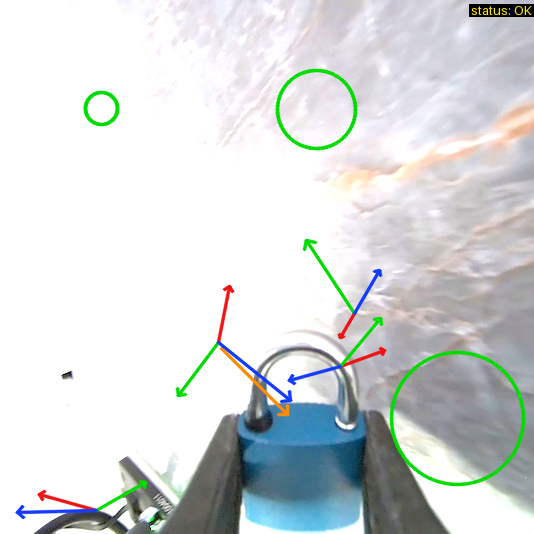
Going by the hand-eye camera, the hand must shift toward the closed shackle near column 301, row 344 up.
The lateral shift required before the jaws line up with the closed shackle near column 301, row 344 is 0.3 cm right.
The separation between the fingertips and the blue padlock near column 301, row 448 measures 1.9 cm.
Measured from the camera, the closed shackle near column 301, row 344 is 8.0 cm away.
